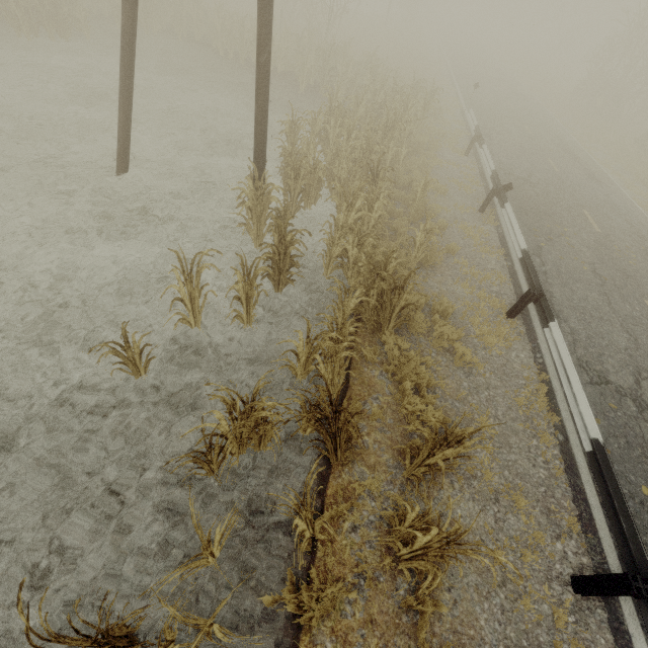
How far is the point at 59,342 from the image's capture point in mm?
5355

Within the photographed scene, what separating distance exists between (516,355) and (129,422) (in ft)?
23.8

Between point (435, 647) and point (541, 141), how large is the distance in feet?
71.8

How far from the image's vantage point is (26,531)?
380 cm

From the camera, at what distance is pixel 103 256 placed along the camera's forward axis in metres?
6.73

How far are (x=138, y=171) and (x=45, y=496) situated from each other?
821cm

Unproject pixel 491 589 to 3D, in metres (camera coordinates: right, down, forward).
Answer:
(2.10, 3.34, 4.07)

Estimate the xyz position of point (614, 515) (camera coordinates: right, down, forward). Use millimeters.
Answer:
(3865, 2556, 4316)

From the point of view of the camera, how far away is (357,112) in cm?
1194

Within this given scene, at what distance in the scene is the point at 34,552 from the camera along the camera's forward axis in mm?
3699

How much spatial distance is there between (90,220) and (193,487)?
6.49 metres

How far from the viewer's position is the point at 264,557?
4.05m

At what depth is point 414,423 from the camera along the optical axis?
5.24 metres

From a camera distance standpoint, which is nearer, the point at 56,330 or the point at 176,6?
the point at 56,330

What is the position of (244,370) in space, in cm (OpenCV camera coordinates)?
(-139, 81, 567)

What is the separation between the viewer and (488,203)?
34.7ft

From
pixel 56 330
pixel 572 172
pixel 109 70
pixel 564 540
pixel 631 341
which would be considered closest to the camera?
pixel 564 540

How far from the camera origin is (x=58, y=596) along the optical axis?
11.5ft

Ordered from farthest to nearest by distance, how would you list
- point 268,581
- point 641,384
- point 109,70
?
point 109,70, point 641,384, point 268,581

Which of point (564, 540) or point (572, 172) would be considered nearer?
point (564, 540)

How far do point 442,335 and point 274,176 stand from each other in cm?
737

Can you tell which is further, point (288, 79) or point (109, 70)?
point (288, 79)
